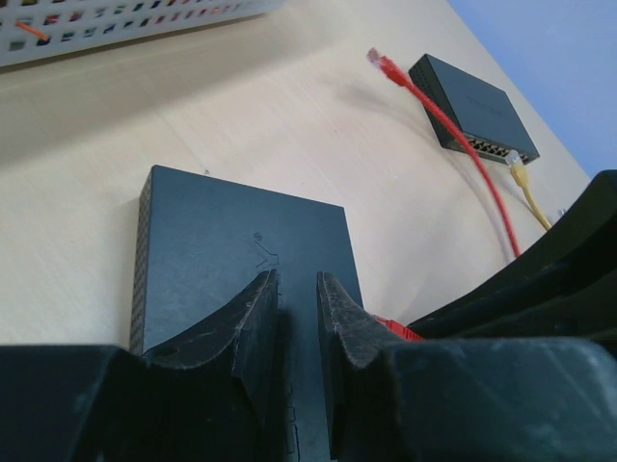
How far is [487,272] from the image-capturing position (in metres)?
0.30

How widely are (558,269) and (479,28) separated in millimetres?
610

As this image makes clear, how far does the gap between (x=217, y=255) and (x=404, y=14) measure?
1.492 ft

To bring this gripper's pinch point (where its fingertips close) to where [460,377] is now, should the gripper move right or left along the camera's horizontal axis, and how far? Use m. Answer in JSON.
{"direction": "right", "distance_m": 0.018}

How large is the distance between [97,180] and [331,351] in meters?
0.14

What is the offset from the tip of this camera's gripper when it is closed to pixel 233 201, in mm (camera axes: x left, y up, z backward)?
(28, 31, -14)

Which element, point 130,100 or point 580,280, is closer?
point 580,280

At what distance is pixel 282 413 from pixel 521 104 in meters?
0.62

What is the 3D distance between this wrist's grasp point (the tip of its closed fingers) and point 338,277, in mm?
33

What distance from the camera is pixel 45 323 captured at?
129mm

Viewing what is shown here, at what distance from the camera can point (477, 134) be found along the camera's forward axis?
0.36 metres

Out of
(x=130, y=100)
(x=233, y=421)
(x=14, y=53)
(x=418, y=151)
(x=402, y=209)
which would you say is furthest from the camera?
(x=418, y=151)

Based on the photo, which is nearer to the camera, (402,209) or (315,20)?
(402,209)

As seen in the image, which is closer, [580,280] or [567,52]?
[580,280]

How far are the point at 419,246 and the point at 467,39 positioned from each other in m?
0.47

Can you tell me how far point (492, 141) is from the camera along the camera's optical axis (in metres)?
0.37

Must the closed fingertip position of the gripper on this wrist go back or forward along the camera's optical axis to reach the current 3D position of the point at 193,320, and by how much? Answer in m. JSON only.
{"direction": "back", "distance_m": 0.018}

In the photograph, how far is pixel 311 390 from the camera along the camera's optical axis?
14.2 cm

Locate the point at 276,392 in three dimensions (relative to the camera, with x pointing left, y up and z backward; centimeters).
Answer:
(1.3, -5.6, -13.5)

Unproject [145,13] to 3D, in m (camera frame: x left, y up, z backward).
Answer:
(0.080, 0.107, -0.179)

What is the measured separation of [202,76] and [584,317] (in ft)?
0.74

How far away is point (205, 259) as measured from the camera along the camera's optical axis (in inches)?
5.67

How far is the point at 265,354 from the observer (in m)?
0.11

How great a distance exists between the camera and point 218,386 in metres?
0.06

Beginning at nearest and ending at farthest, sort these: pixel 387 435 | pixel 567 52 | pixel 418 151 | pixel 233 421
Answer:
pixel 387 435 → pixel 233 421 → pixel 418 151 → pixel 567 52

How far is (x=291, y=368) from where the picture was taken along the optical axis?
0.14m

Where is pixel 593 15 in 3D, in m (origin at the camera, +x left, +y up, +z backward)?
(-0.405, 0.317, -0.538)
